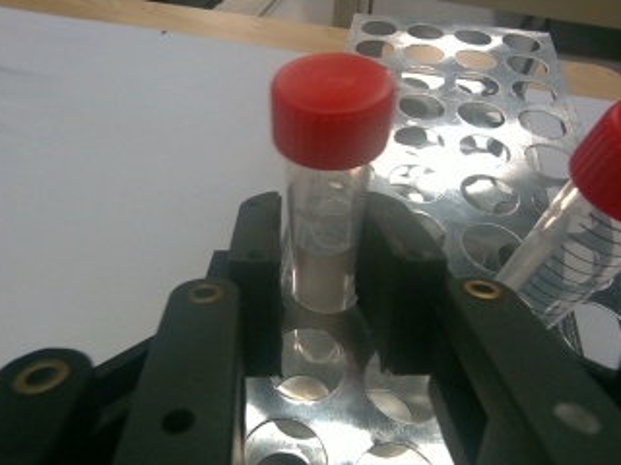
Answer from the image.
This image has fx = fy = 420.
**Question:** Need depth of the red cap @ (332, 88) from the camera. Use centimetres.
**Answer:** 6.0

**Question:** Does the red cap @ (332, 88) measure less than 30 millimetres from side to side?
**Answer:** Yes

